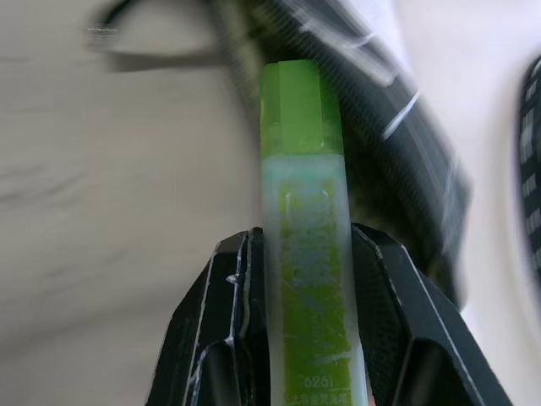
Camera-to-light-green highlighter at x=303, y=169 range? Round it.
about 9 cm
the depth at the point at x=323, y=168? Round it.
about 9 cm
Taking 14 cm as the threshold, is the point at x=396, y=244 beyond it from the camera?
no
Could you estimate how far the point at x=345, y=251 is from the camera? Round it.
about 9 cm
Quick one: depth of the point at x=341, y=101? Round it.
about 10 cm
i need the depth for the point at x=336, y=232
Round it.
about 9 cm
